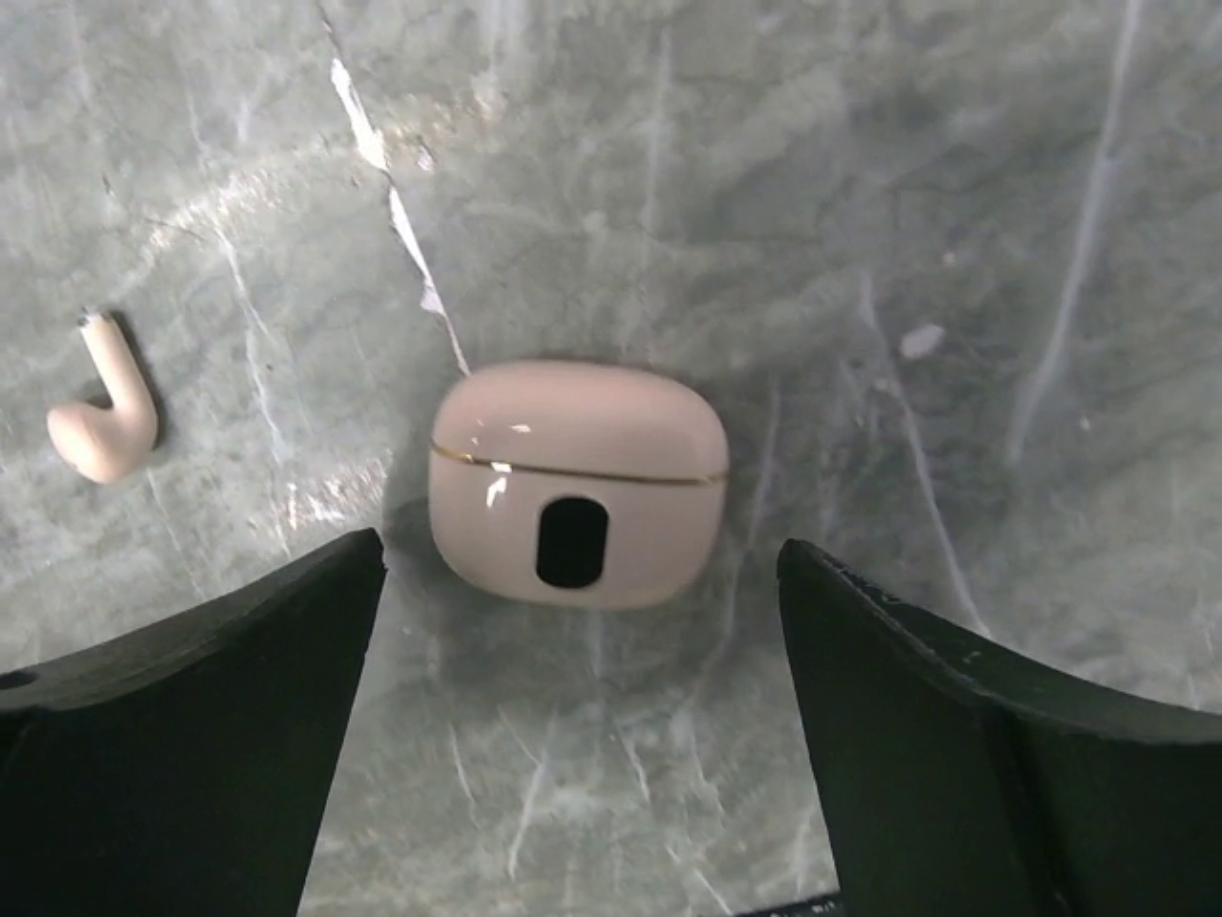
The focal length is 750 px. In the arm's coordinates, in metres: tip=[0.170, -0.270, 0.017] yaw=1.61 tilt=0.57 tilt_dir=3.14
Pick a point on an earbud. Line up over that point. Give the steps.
Earbud: pixel (104, 444)
Going straight down, the gripper lands at: (578, 552)
Error right in the picture ≈ -0.090 m
Error up in the picture ≈ 0.023 m
Picture right, in the arm's axes = (cos(yaw), sin(yaw)) = (cos(1.61), sin(1.61)) = (-0.039, 0.999)
Picture up, in the arm's axes = (-sin(yaw), cos(yaw)) = (-0.999, -0.039)
Move = error right × picture right + error up × picture up = -0.090 × (-0.039, 0.999) + 0.023 × (-0.999, -0.039) = (-0.019, -0.091) m
Goal = tip + move = (0.170, -0.270) + (-0.019, -0.091) = (0.151, -0.361) m
Distance to move = √((-0.019)² + (-0.091)²) = 0.093 m
Lined up already (within 0.02 m)? 0.093 ≥ 0.02, so no
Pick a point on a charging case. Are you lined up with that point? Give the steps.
Charging case: pixel (575, 472)
Going straight down, the gripper lands at: (578, 552)
Error right in the picture ≈ 0.000 m
Error up in the picture ≈ 0.022 m
Picture right, in the arm's axes = (cos(yaw), sin(yaw)) = (cos(1.61), sin(1.61)) = (-0.039, 0.999)
Picture up, in the arm's axes = (-sin(yaw), cos(yaw)) = (-0.999, -0.039)
Move = error right × picture right + error up × picture up = 0.000 × (-0.039, 0.999) + 0.022 × (-0.999, -0.039) = (-0.022, -0.001) m
Goal = tip + move = (0.170, -0.270) + (-0.022, -0.001) = (0.148, -0.271) m
Distance to move = √((-0.022)² + (-0.001)²) = 0.022 m
Lined up (within 0.02 m)? 0.022 ≥ 0.02, so no
